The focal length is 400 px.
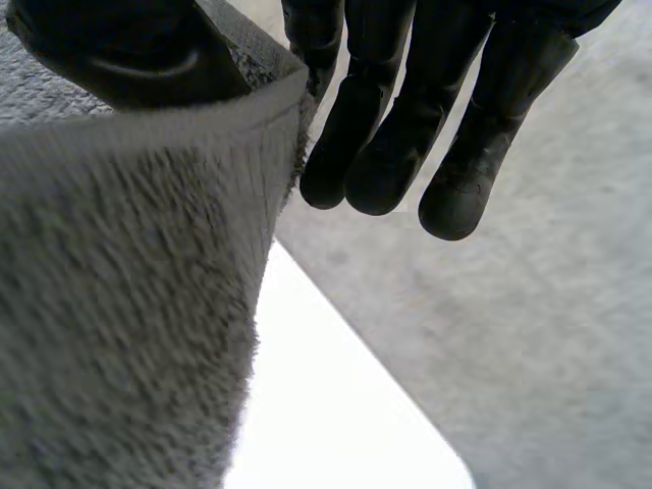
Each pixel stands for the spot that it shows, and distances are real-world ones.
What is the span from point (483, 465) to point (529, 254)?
14.69 inches

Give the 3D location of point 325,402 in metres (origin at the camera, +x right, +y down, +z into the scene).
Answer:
(0.004, 0.222, 0.550)

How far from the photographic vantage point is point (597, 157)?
1.797ft

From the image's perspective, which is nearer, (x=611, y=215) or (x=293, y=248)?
(x=611, y=215)

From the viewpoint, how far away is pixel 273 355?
55.3 cm

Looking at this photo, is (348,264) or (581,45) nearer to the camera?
(581,45)

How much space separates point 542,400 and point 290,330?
0.41m

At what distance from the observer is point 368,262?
0.71 meters

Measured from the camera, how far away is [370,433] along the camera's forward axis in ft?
1.86

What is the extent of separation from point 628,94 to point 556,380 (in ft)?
1.38

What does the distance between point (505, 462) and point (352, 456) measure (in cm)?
32.2

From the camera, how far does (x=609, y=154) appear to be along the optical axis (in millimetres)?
541

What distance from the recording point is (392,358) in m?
0.71

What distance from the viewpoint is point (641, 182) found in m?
0.53

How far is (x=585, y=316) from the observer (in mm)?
584

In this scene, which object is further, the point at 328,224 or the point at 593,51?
the point at 328,224

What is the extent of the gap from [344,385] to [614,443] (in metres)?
0.41

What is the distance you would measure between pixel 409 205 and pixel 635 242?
31.6 centimetres

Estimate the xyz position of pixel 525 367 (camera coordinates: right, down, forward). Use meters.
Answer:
(0.320, 0.199, 0.630)

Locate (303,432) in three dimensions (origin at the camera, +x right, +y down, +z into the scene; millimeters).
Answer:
(-23, 231, 483)

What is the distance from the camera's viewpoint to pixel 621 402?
0.58 meters
